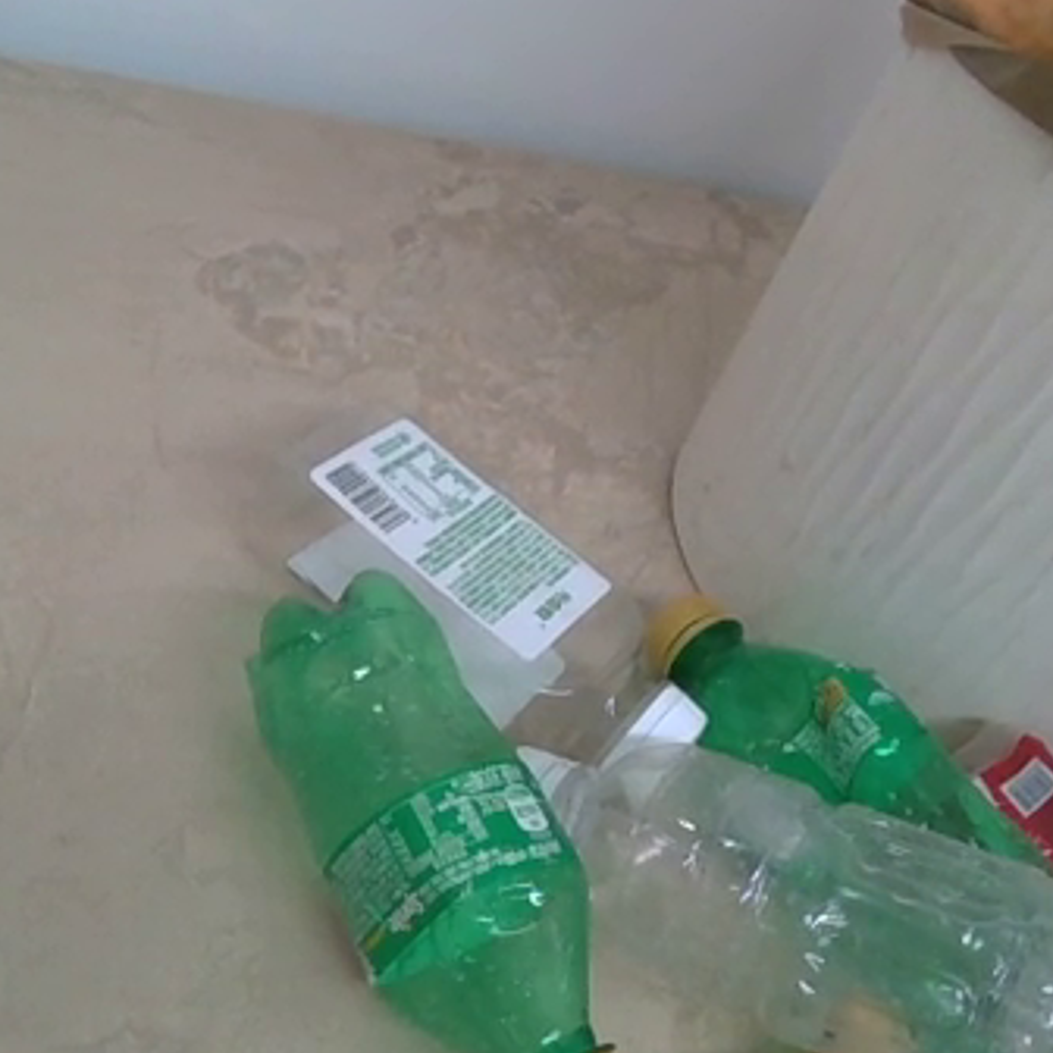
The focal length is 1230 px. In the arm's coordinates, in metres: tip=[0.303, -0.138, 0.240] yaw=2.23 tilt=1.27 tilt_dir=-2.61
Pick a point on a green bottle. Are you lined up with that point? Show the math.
Green bottle: pixel (424, 828)
Where the gripper would land if lowered straight down: below the image
Error right in the image ≈ 0.042 m
Error up in the image ≈ 0.123 m
Image right, in the arm's axes = (cos(yaw), sin(yaw)) = (cos(2.23), sin(2.23)) = (-0.612, 0.790)
Image up, in the arm's axes = (-sin(yaw), cos(yaw)) = (-0.790, -0.612)
Move = error right * image right + error up * image up = 0.042 * (-0.612, 0.790) + 0.123 * (-0.790, -0.612) = (-0.123, -0.042) m
Target = tip + move = (0.303, -0.138) + (-0.123, -0.042) = (0.180, -0.180) m
Length of the move = sqrt((-0.123)^2 + (-0.042)^2) = 0.130 m
Lined up (within 0.02 m)? 0.130 >= 0.02, so no
